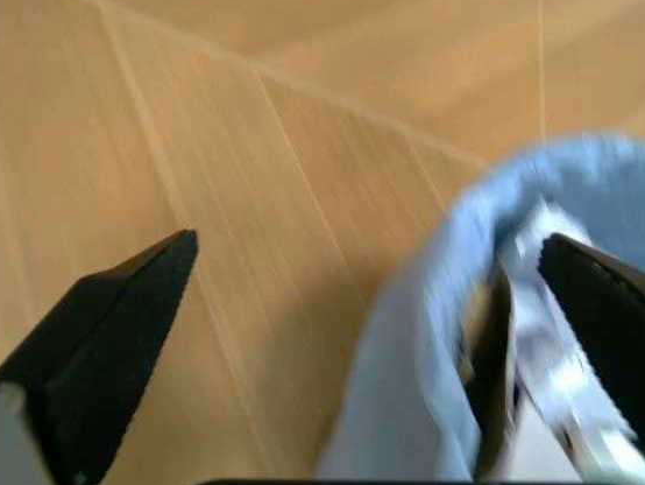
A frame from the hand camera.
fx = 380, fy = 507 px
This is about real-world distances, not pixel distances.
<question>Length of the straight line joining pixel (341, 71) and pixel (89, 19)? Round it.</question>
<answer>~0.33 m</answer>
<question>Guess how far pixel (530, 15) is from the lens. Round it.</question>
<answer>~0.61 m</answer>
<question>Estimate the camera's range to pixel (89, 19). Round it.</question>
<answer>~0.49 m</answer>
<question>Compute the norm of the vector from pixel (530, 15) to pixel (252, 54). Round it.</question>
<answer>~0.47 m</answer>
